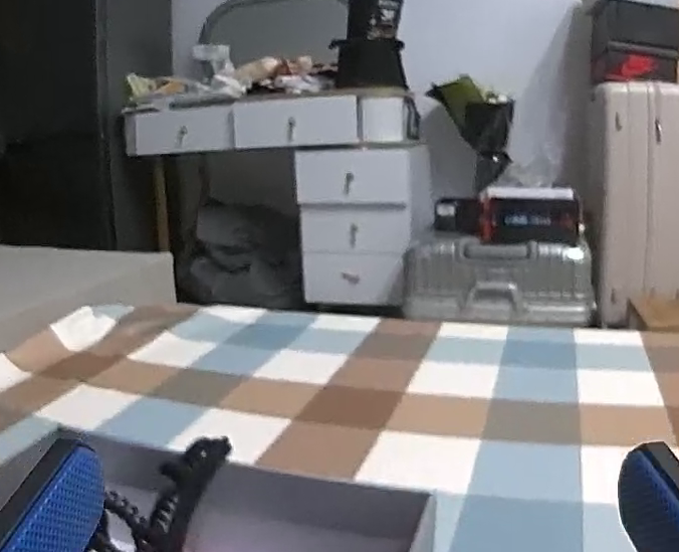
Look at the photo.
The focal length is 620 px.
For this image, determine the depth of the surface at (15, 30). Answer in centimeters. 197.7 cm, roughly.
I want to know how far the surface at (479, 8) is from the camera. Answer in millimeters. Estimated at 1958 mm.
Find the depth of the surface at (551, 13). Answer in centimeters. It's about 189.1 cm away.
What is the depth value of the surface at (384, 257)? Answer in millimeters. Estimated at 1804 mm.
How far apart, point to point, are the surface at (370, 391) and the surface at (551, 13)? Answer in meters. Approximately 1.874 m.
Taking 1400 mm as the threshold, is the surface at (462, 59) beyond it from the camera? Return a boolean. true
